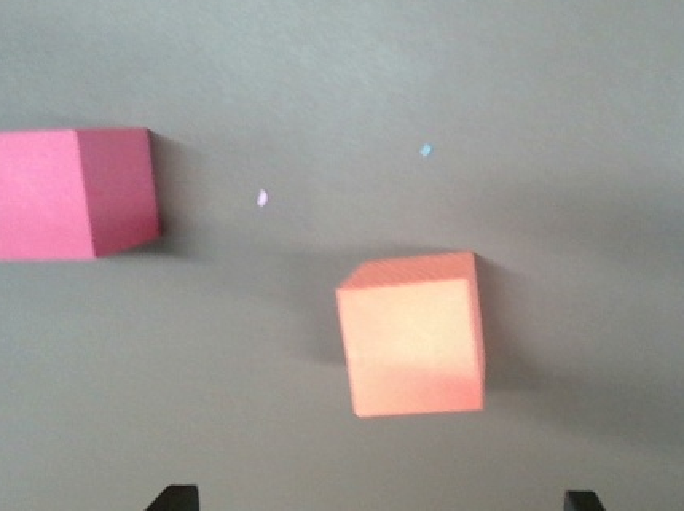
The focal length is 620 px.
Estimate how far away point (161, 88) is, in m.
0.321
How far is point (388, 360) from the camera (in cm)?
28.0
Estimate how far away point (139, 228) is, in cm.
32.1
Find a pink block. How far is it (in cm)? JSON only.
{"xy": [56, 195], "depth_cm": 28.0}
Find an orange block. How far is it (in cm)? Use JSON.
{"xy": [407, 309], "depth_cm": 27.4}
